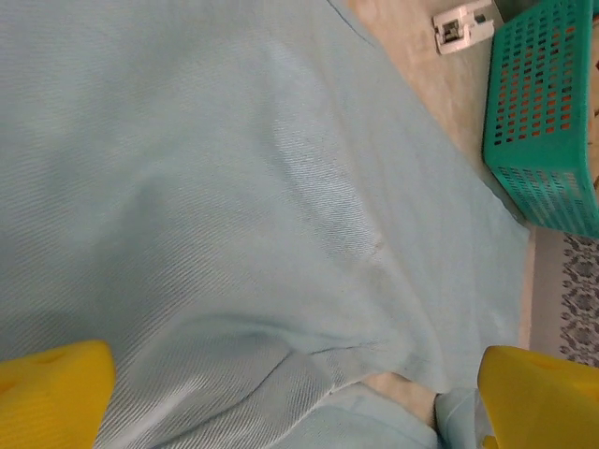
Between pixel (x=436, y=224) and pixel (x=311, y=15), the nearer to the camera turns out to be pixel (x=311, y=15).
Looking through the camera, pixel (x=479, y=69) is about 17.3 inches away.
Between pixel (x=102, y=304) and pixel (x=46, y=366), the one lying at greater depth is pixel (x=102, y=304).
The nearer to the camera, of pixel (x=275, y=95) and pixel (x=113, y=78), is pixel (x=113, y=78).
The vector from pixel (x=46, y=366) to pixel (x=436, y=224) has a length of 13.1 inches.
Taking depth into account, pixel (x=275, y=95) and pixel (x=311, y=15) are 2.5 inches apart.
